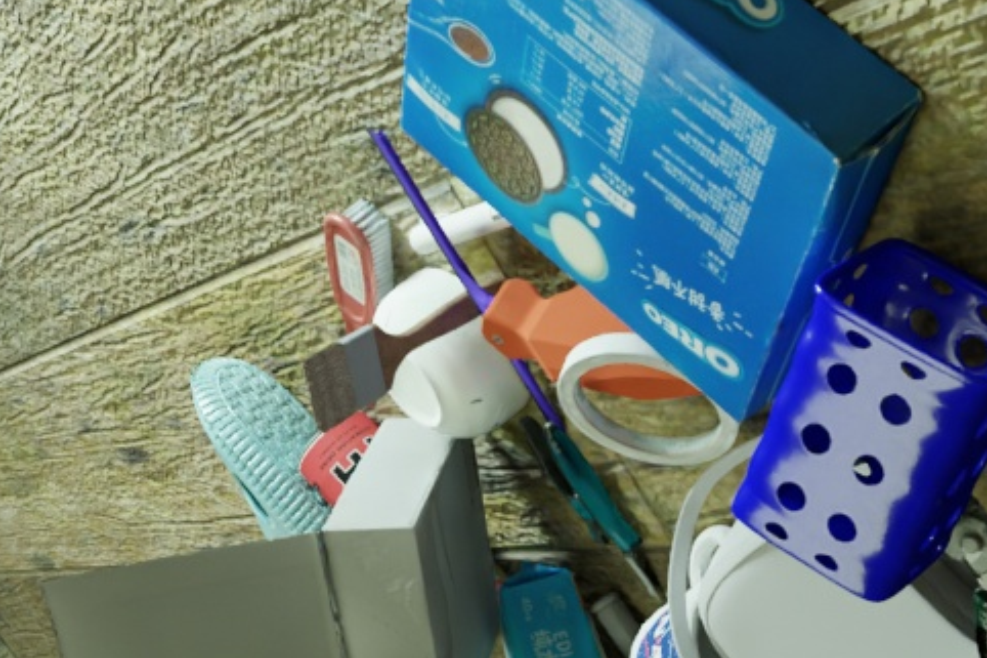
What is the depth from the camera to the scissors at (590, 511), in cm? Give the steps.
Edges: (529, 423), (656, 603)
True size across the line of sight ≈ 13.1 cm
Apparent size = √((656 - 529)² + (603 - 423)²) = 220 px
Focal length ≈ 1880 px
Depth = focal length · true size / apparent size = 1880 · 13.1 / 220 = 111.9 cm
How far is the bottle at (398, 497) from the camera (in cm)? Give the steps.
Edges: (385, 420), (490, 606)
True size across the line of sight ≈ 14.8 cm
Apparent size = √((490 - 385)² + (606 - 420)²) = 214 px
Depth = focal length · true size / apparent size = 1880 · 14.8 / 214 = 130.0 cm
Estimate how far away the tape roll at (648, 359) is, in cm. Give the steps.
Edges: (572, 348), (706, 463)
True size across the line of sight ≈ 8.8 cm
Apparent size = √((706 - 572)² + (463 - 348)²) = 177 px
Depth = focal length · true size / apparent size = 1880 · 8.8 / 177 = 93.5 cm
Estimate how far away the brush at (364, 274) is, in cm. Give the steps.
Edges: (353, 201), (364, 329)
True size across the line of sight ≈ 8.1 cm
Apparent size = √((364 - 353)² + (329 - 201)²) = 128 px
Depth = focal length · true size / apparent size = 1880 · 8.1 / 128 = 119.0 cm
